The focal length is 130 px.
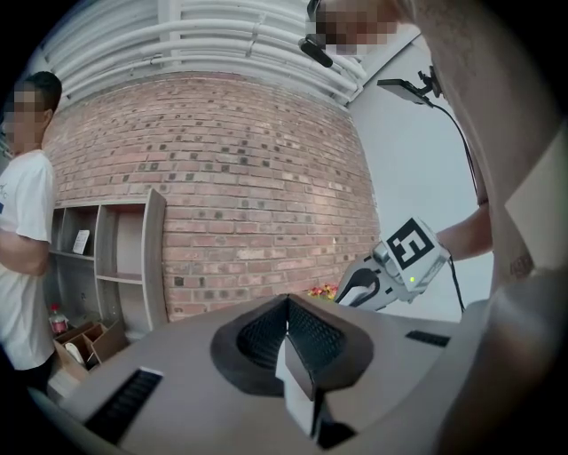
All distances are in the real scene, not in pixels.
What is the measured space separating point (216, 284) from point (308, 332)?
1.856 feet

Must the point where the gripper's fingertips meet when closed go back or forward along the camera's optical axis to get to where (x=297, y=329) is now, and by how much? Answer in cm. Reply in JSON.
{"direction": "back", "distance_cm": 2.1}

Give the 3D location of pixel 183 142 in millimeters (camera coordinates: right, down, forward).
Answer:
(-537, -454, 535)

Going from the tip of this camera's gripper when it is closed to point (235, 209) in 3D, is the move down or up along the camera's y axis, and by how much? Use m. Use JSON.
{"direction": "up", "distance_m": 0.142}

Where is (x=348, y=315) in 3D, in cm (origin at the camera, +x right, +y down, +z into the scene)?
(4.0, 5.4, 7.1)

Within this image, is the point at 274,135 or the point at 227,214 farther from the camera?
the point at 274,135

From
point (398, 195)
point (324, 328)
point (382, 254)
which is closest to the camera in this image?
point (324, 328)

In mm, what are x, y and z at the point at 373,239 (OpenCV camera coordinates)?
(681, 86, 926)

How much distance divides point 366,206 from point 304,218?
1.918ft

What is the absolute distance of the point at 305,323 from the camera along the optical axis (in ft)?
0.269

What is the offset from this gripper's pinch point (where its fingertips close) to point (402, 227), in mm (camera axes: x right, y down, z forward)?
(157, -54, 43)

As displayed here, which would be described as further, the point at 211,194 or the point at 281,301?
the point at 211,194

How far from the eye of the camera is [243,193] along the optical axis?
2.030 feet

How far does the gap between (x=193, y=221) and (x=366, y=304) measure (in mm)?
651

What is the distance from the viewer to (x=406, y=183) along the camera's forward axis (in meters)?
0.780

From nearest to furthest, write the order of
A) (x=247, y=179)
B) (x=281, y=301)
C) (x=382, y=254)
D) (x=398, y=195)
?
1. (x=281, y=301)
2. (x=382, y=254)
3. (x=247, y=179)
4. (x=398, y=195)

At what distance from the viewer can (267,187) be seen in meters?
0.669

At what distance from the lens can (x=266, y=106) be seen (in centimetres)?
76.3

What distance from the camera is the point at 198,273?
497 millimetres

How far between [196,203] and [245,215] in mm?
231

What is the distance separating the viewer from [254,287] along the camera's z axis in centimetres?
57.3

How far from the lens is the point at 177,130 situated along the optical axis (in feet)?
1.723

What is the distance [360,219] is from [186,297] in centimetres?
112.3

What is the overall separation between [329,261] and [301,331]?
0.711 meters

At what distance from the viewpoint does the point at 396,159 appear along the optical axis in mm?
833

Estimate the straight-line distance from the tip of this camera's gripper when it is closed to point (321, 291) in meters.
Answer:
0.533

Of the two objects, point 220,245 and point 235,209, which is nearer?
point 220,245
